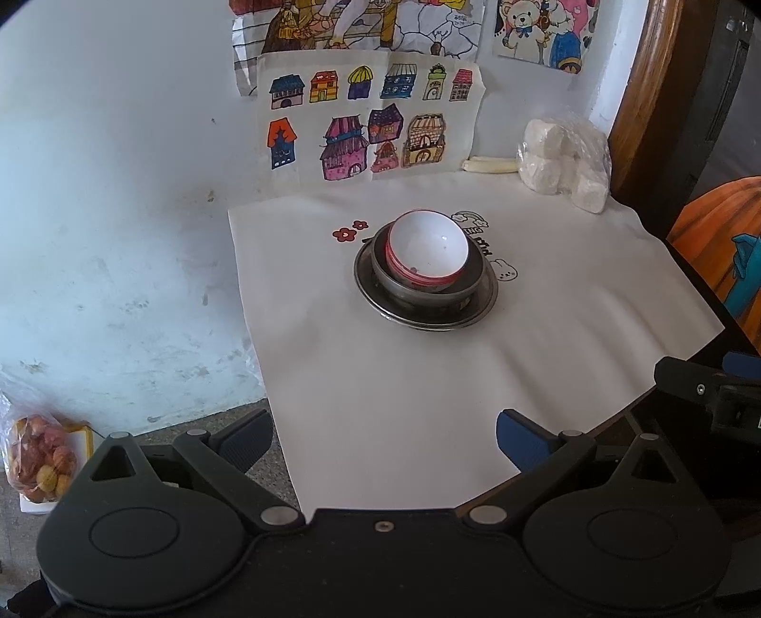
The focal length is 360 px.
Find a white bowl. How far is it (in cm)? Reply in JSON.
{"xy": [426, 241], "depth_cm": 38.7}
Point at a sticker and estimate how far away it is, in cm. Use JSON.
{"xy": [281, 138], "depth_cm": 45.2}
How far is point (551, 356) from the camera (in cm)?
38.7
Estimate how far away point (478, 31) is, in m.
0.407
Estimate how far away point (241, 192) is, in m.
0.492
